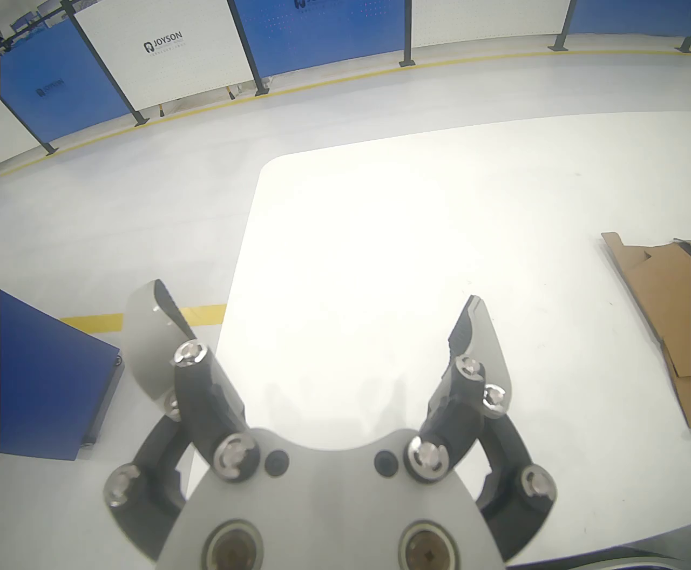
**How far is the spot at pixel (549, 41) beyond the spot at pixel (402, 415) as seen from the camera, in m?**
approx. 1.95 meters

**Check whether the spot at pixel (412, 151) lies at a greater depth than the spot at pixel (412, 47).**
no

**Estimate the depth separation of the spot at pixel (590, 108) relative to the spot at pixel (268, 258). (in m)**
approx. 1.19 meters

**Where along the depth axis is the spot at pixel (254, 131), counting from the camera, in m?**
approx. 2.19 meters

